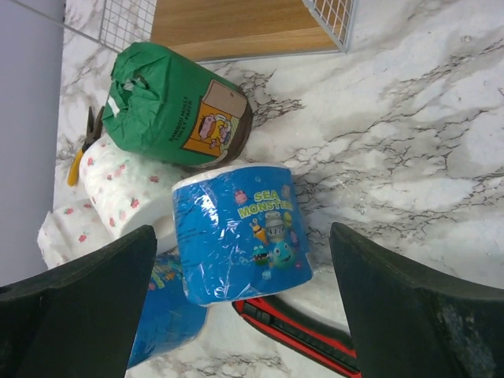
Which border of the frame, left or right, lies furthest from the green-wrapped paper towel roll at pixel (172, 112)? Answer: right
If the right half of the photo were blacked out, could you still see the green-wrapped paper towel roll at pixel (172, 112)? Answer: yes
